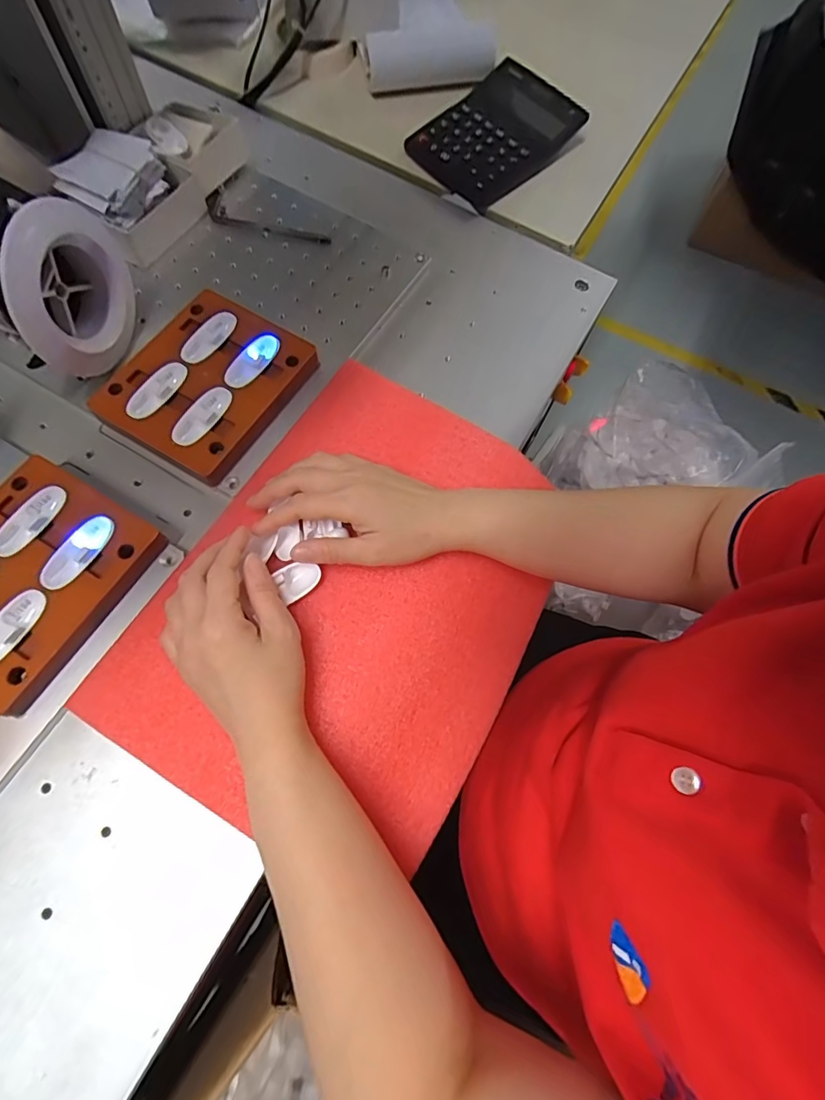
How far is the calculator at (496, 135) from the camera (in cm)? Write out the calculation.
Endpoints: (437, 182), (556, 87)
True size ≈ 16.7 cm
Size in the image = √((556 − 437)² + (182 − 87)²) = 152 px
Focal length ≈ 480 px
Depth = focal length × true size ÷ size in the image = 480 × 16.7 ÷ 152 = 52.7 cm
